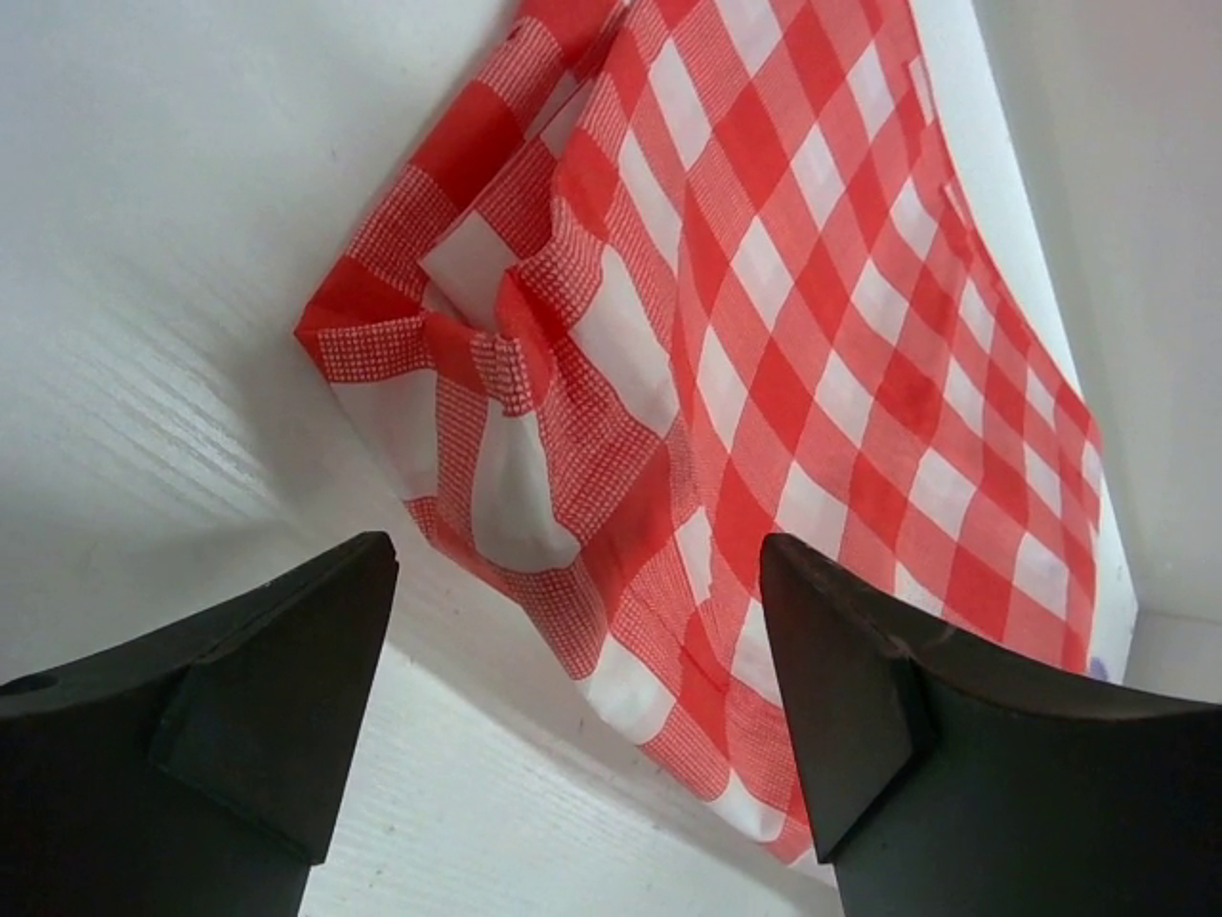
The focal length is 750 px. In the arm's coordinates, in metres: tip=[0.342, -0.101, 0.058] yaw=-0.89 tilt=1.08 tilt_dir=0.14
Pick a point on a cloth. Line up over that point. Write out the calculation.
Cloth: at (736, 211)
Spot straight below the gripper: (586, 550)
Error right in the picture ≈ 0.108 m
Error up in the picture ≈ 0.100 m
Picture right, in the arm's axes = (cos(yaw), sin(yaw)) = (cos(-0.89), sin(-0.89)) = (0.629, -0.777)
Picture up, in the arm's axes = (-sin(yaw), cos(yaw)) = (0.777, 0.629)
Move = error right * picture right + error up * picture up = 0.108 * (0.629, -0.777) + 0.100 * (0.777, 0.629) = (0.146, -0.021) m
Goal = tip + move = (0.342, -0.101) + (0.146, -0.021) = (0.488, -0.122) m
Length of the move = sqrt(0.146^2 + (-0.021)^2) = 0.148 m
Lined up before the move (within 0.02 m)? 0.148 >= 0.02, so no
